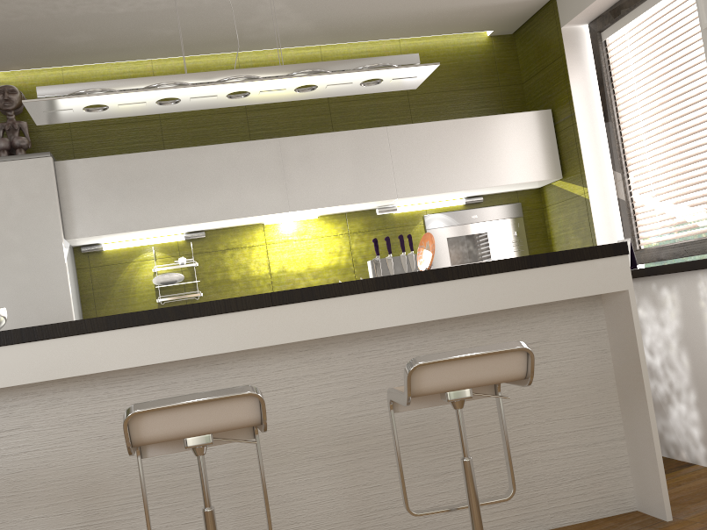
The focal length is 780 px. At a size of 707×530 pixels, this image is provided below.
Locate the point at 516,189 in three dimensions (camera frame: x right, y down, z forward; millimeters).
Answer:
(1043, -479, 5059)

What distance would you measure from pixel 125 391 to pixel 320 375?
758 mm

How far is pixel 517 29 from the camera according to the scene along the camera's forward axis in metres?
5.17

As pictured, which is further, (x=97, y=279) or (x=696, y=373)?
(x=97, y=279)

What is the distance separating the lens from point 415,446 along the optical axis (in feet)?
10.4

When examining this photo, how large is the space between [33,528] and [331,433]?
3.83 feet

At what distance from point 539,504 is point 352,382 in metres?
0.95

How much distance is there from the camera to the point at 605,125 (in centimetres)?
464

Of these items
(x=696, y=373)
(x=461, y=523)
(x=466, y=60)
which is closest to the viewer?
(x=461, y=523)

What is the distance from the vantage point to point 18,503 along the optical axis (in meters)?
2.79

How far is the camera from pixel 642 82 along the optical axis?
12.3m

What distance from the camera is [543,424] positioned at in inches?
129

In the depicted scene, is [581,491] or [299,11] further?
[299,11]

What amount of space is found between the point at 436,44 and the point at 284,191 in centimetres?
152

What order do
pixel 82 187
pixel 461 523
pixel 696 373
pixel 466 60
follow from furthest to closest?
pixel 466 60 → pixel 82 187 → pixel 696 373 → pixel 461 523

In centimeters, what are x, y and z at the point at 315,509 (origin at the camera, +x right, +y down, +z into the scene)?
(-15, 96, 304)

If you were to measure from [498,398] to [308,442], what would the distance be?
785mm

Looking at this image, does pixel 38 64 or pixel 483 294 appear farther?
pixel 38 64

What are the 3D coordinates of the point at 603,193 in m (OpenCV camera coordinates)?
(1.46, -0.42, 4.64)

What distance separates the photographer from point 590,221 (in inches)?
182

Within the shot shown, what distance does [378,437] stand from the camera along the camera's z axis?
3.12 metres

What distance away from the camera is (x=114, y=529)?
2858 millimetres

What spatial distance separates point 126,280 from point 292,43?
1.73 m
